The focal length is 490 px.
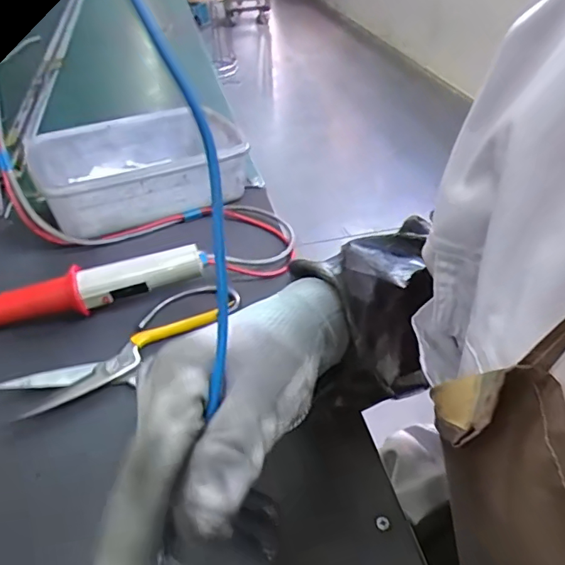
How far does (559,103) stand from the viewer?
197mm

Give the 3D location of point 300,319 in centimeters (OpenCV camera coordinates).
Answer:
(0.9, 1.8, 24.1)

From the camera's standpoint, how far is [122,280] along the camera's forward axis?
0.42 meters

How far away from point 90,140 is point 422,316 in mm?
473

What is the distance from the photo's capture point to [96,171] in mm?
620

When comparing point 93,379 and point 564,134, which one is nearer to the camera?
point 564,134

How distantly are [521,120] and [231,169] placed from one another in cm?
36.9

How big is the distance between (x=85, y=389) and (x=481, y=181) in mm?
303

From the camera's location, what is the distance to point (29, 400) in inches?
14.16

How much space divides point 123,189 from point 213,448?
371 millimetres

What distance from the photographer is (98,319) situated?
427 mm

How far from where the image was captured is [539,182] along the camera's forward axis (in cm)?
20.1

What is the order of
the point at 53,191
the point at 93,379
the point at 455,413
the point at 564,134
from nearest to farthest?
the point at 564,134
the point at 455,413
the point at 93,379
the point at 53,191

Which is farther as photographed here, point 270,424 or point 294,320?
point 294,320

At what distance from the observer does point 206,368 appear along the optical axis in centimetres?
19.9

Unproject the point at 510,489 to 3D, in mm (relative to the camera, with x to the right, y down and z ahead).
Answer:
(81, 73, 174)

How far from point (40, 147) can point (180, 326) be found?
0.30 meters

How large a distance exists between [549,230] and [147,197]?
0.41 m

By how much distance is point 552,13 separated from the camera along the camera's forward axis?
223 millimetres

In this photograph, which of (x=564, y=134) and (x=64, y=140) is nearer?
(x=564, y=134)

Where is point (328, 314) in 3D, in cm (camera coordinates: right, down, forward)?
(2.4, 1.7, 25.8)

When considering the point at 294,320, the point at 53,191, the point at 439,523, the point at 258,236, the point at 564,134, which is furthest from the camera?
the point at 258,236

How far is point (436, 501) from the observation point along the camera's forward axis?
34.6 centimetres
